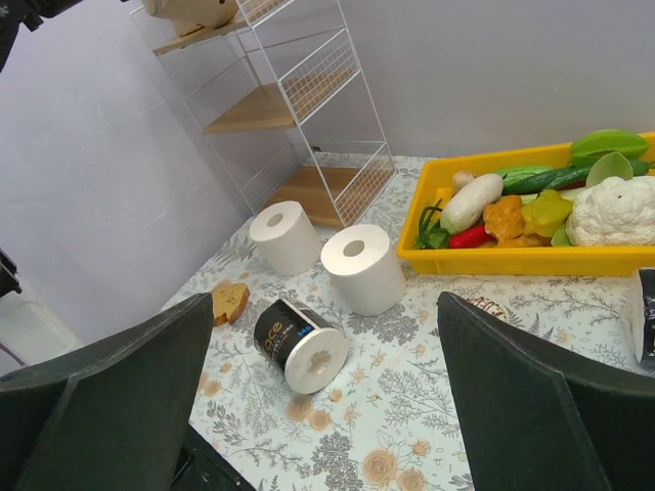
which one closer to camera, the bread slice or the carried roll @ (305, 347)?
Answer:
carried roll
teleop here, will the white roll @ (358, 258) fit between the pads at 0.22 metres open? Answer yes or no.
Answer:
Yes
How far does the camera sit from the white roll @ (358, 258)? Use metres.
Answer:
0.595
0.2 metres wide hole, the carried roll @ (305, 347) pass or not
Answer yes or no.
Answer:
Yes
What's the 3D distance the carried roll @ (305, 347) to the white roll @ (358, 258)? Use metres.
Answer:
0.153
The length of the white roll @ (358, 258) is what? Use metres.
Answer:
0.144
